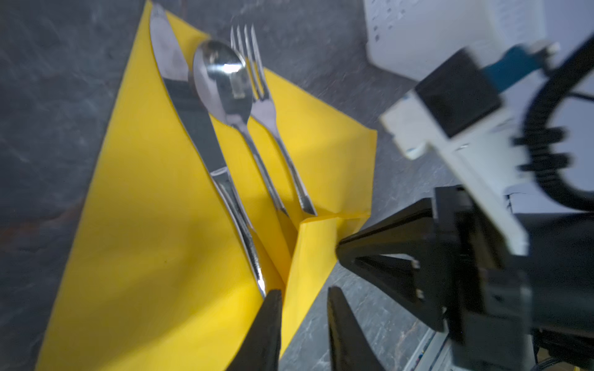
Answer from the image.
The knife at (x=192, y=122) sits 12 cm from the camera.
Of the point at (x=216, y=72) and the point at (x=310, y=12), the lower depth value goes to the point at (x=216, y=72).
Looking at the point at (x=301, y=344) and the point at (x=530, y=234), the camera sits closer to the point at (x=530, y=234).
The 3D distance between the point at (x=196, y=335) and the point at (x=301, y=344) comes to 8 cm.
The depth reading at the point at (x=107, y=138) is 10 cm.
